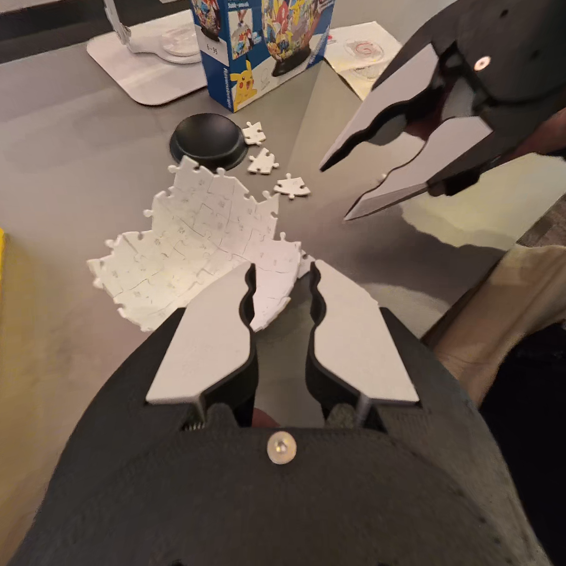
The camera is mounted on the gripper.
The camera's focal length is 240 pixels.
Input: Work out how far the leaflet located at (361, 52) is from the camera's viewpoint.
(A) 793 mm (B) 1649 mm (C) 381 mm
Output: C
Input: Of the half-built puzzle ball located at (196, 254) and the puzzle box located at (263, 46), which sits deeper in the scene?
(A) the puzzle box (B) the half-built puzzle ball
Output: A
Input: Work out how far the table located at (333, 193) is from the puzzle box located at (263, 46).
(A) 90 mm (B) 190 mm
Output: B
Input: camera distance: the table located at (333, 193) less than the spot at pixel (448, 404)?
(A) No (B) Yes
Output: A
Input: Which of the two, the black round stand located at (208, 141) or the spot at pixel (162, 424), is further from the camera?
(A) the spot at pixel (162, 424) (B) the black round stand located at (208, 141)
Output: B
